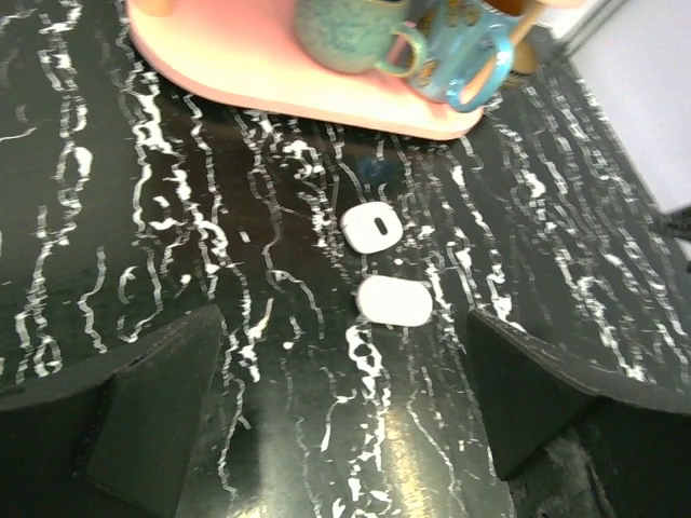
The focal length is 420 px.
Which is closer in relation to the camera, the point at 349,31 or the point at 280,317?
the point at 280,317

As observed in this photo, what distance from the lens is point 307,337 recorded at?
0.33 m

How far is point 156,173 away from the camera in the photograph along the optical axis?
33.8cm

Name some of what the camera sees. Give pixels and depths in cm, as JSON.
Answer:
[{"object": "dark hollow", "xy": [380, 227], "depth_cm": 37.5}]

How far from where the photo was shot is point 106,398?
3.09 inches

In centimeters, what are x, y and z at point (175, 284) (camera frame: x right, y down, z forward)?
(-12.5, 1.6, 30.6)

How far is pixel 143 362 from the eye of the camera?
0.09 meters

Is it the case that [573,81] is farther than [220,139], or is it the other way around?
[573,81]

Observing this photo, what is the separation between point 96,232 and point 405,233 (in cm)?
26.4

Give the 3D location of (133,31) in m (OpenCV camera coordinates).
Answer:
(-0.184, -0.199, 0.359)

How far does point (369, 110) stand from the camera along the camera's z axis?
43.1cm

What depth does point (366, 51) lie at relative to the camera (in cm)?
40.1

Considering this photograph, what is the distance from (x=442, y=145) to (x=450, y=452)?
0.34m

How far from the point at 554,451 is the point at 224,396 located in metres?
0.24

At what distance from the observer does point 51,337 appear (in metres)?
0.26

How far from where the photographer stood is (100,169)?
1.052ft

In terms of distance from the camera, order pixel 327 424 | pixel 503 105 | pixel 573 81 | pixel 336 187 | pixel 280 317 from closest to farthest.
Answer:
pixel 327 424 → pixel 280 317 → pixel 336 187 → pixel 503 105 → pixel 573 81

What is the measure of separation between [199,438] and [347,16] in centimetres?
36.1
